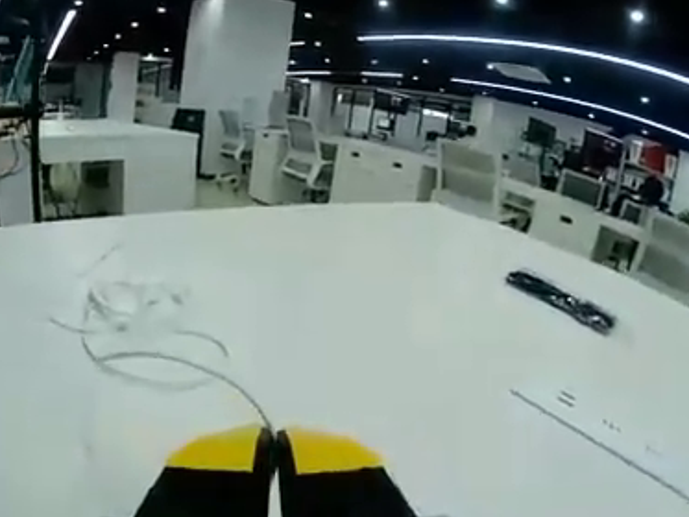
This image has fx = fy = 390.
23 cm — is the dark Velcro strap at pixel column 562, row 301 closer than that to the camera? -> No
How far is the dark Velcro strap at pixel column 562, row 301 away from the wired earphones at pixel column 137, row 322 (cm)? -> 43.2 cm
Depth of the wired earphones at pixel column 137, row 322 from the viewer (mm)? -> 226 mm
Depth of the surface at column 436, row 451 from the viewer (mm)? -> 173 mm
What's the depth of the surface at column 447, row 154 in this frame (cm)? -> 218.2 cm
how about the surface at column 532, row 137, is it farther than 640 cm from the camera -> No
